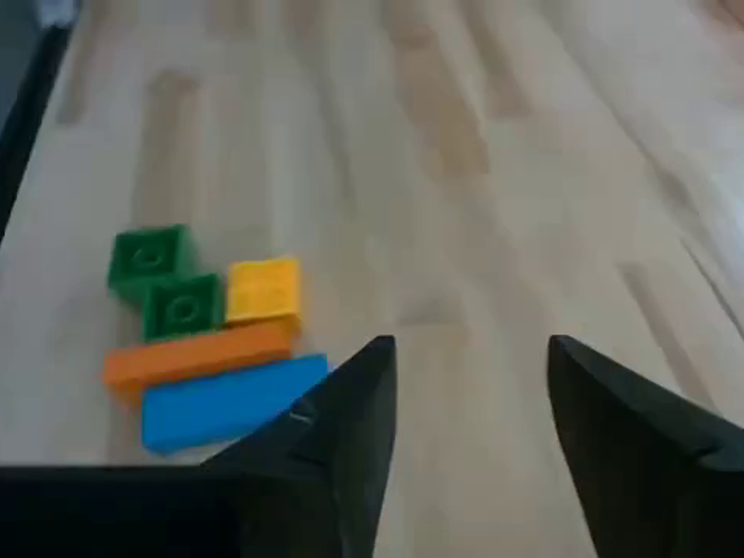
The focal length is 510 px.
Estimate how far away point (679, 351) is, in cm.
24.1
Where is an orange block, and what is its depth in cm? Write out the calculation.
Location: (213, 354)
Edge pixels: (104, 380), (290, 345)
Size in the image = √((290 - 104)² + (380 - 345)²) = 189 px
Physical size ≈ 7.2 cm
Depth = focal length × physical size / size in the image = 510 × 7.2 / 189 = 19.4 cm
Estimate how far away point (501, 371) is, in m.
0.23
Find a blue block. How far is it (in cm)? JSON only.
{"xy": [202, 411], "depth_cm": 19.9}
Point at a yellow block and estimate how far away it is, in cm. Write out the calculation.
Location: (264, 281)
Edge pixels: (228, 295), (299, 295)
Size in the image = 299 - 228 = 71 px
Physical size ≈ 3.1 cm
Depth = focal length × physical size / size in the image = 510 × 3.1 / 71 = 22.3 cm
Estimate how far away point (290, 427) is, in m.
0.07
